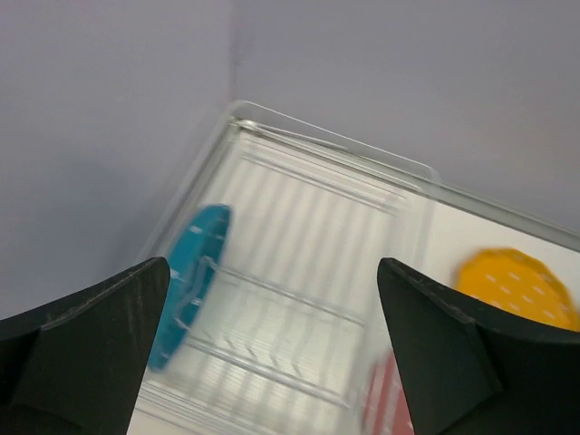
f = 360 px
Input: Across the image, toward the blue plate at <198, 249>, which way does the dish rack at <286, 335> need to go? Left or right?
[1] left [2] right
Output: 1
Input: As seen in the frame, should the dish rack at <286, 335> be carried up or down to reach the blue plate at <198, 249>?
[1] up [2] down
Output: 1
